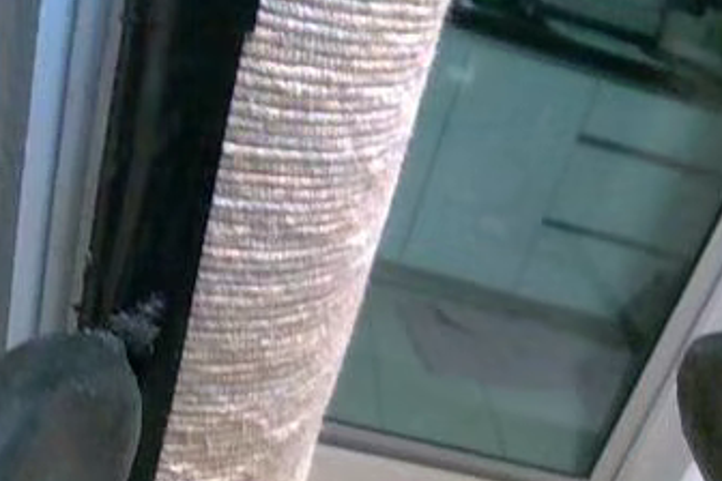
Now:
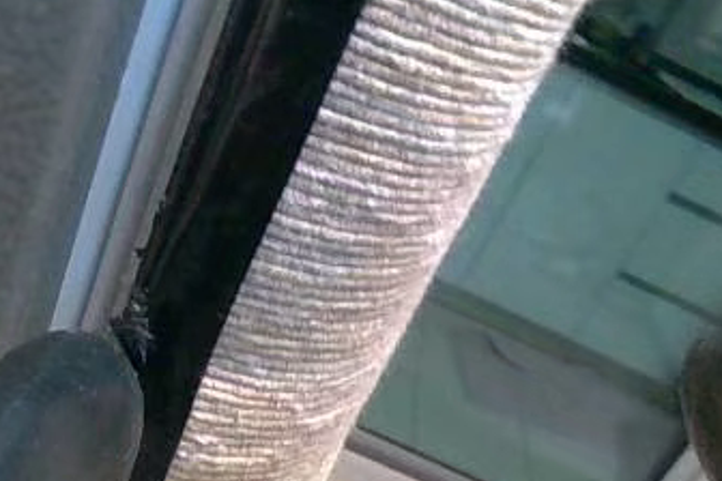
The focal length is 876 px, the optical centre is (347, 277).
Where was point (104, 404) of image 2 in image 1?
on the gripper
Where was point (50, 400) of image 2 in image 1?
on the gripper
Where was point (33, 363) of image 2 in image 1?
on the gripper
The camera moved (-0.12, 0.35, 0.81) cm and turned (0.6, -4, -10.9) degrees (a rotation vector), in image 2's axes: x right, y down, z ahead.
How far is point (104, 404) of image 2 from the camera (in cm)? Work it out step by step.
Match in image 1: it moves with the camera, so can't triangulate
Depth by eye ~ 9.2 cm
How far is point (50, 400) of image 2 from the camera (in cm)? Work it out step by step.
Match in image 1: it moves with the camera, so can't triangulate
Depth by eye ~ 8.2 cm
